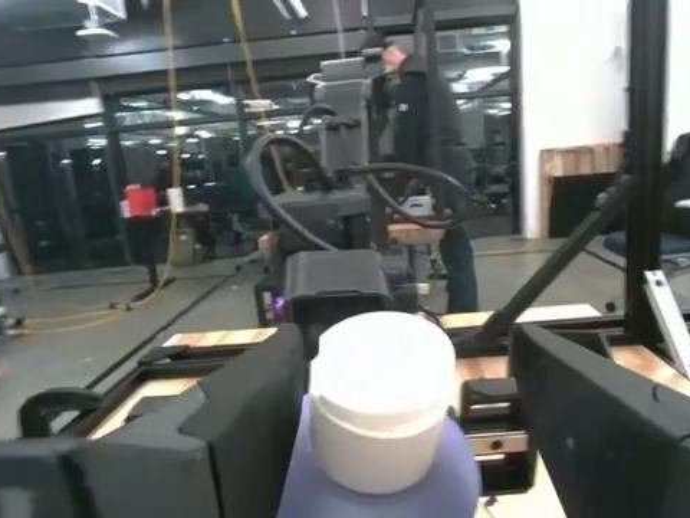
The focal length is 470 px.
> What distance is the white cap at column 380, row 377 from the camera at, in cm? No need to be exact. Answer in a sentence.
The camera is separated from the white cap at column 380, row 377 by 9 centimetres.
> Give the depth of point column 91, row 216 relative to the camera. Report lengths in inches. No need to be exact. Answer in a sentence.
The camera is separated from point column 91, row 216 by 161 inches.
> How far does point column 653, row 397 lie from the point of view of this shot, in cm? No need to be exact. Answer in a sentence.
From the viewpoint of this photo, point column 653, row 397 is 7 centimetres away.
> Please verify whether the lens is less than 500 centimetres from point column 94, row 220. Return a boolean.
True
